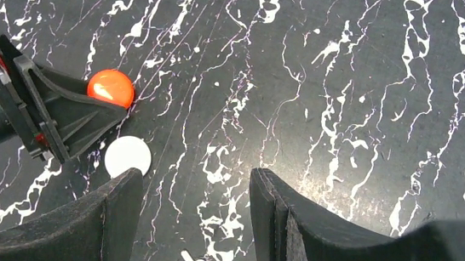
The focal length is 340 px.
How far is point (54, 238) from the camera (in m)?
0.069
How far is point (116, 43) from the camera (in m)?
0.402
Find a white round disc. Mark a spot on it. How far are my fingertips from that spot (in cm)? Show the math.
Where the fingertips would meet: pixel (195, 174), depth ≈ 14.9 cm
White round disc: pixel (129, 152), depth ≈ 35.7 cm
Ahead = object depth − fingertip depth = 35.7 − 14.9 = 20.8 cm
Right of the fingertips ≈ -8.2 cm
Down from the fingertips ≈ 0.0 cm
Total distance = √(ahead² + right² + down²) = √(20.8² + (-8.2)² + 0.0²) = 22.4 cm
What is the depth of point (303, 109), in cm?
35.6
